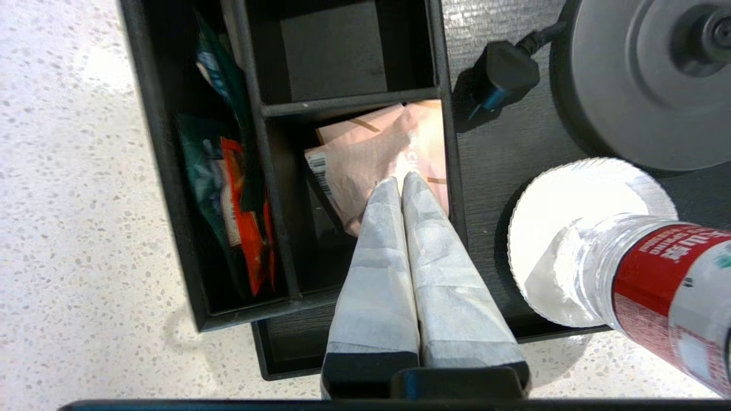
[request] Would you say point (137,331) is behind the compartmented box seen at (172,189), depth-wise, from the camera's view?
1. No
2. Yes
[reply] 2
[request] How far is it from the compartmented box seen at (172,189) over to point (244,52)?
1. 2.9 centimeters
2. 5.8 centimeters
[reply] 2
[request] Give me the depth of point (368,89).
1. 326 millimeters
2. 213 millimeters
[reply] 2
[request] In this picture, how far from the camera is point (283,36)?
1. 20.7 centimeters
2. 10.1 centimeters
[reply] 1
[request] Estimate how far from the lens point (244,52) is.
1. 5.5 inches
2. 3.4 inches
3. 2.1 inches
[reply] 1
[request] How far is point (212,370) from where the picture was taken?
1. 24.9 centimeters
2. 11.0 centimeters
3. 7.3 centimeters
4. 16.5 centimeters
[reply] 1
